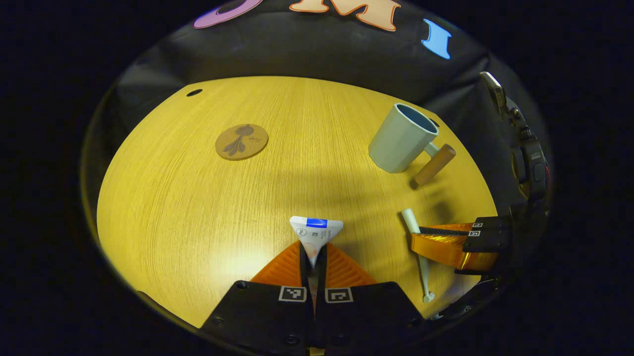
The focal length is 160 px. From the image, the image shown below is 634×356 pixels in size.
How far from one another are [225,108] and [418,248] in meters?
0.433

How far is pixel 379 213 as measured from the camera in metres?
0.194

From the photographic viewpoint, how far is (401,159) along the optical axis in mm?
209

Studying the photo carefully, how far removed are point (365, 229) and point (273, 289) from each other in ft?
0.454

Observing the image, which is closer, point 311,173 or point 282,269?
point 282,269

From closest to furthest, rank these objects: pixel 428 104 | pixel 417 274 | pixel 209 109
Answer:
pixel 417 274
pixel 209 109
pixel 428 104

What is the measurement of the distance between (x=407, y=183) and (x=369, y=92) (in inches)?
17.37

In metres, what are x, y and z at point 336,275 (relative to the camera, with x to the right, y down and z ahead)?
(0.013, 0.071, 0.088)

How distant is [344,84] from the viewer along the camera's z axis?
46.5 centimetres

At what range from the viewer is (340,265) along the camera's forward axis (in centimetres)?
10.1

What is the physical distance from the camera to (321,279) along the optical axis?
8.2cm

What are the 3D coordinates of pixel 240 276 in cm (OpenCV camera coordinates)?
(-7.5, 10.8, 11.8)

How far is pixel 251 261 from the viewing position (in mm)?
131

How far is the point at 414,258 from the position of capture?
0.161 metres

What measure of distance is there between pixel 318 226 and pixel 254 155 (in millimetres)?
147

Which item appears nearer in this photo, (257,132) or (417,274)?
(417,274)

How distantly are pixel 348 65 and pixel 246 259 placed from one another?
634mm

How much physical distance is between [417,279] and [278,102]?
0.448 metres

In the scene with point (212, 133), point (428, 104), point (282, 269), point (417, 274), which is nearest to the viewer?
point (282, 269)

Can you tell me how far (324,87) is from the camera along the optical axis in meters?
0.419

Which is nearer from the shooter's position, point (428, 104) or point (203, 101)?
point (203, 101)

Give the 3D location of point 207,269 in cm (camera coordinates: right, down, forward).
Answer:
(-11.4, 10.5, 11.1)

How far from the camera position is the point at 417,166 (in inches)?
10.54
